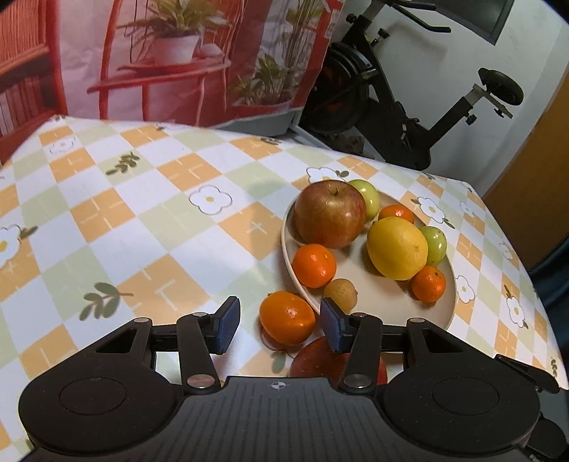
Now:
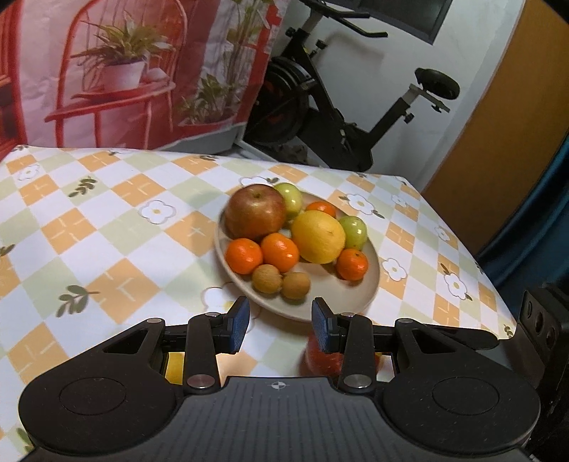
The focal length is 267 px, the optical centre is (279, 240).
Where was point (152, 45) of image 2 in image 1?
[206, 19]
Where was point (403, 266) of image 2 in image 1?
[471, 285]
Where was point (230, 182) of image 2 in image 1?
[296, 171]
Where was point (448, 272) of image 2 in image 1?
[510, 295]
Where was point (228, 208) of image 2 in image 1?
[299, 204]
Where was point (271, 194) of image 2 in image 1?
[351, 194]
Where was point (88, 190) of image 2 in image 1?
[129, 168]
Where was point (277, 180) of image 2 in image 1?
[347, 173]
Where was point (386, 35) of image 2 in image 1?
[449, 30]
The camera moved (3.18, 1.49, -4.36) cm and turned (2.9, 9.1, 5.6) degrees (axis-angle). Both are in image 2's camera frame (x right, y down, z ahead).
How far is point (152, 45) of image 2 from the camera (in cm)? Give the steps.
Same point in image 1: (206, 19)
Lens distortion: too large to triangulate
Depth by eye ≈ 55.7 cm
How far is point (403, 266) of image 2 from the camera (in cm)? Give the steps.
Same point in image 1: (471, 285)
Lens distortion: too large to triangulate
Depth by eye ≈ 36.3 cm
